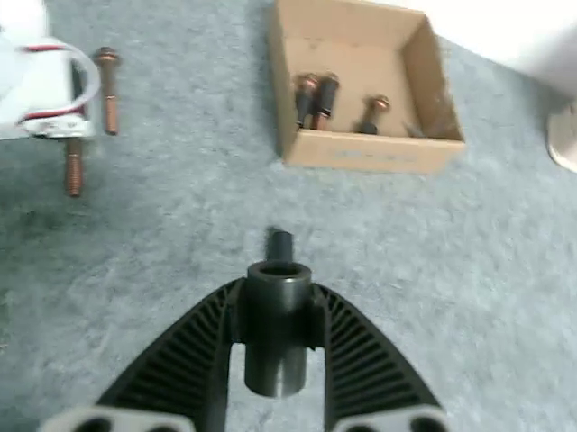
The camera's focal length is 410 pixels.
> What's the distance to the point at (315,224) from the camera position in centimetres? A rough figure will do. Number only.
34
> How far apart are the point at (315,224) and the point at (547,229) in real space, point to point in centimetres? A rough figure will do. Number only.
25
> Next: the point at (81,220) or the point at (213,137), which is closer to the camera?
point at (81,220)
